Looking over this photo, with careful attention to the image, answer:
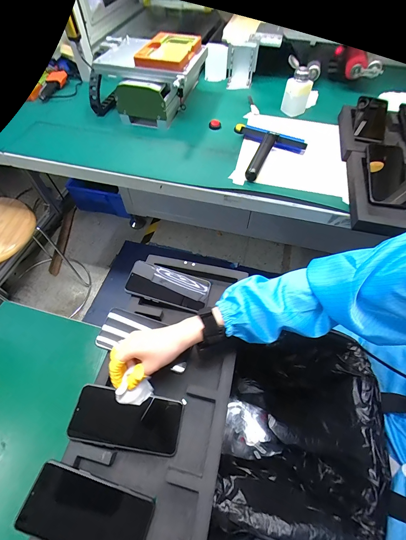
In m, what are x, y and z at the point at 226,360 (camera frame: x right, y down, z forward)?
(0.040, 0.157, 0.447)

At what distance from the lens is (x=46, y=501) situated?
1.122 ft

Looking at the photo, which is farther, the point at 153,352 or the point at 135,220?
the point at 135,220

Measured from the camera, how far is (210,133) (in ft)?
2.351

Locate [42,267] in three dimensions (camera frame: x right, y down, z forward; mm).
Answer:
(-823, -12, 1326)

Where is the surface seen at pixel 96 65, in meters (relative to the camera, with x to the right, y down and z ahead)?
(-0.281, -0.539, 0.682)

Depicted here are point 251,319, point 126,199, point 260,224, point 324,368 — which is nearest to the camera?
point 251,319

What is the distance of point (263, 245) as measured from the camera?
1.355m

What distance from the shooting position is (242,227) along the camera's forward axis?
49.38 inches

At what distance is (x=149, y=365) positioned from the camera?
14.77 inches

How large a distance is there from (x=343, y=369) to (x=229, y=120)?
0.711 meters

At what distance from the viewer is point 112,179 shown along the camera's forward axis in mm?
629

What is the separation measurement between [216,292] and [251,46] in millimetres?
947

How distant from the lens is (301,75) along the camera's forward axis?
756 millimetres

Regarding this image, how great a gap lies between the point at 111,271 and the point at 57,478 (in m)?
1.027

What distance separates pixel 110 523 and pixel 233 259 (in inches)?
43.54

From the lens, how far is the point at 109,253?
1.387m

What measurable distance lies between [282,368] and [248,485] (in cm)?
23.5

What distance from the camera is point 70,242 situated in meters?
1.428

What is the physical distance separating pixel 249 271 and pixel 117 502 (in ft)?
3.534

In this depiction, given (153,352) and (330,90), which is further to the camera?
(330,90)

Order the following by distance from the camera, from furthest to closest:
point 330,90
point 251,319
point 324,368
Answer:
point 330,90
point 324,368
point 251,319
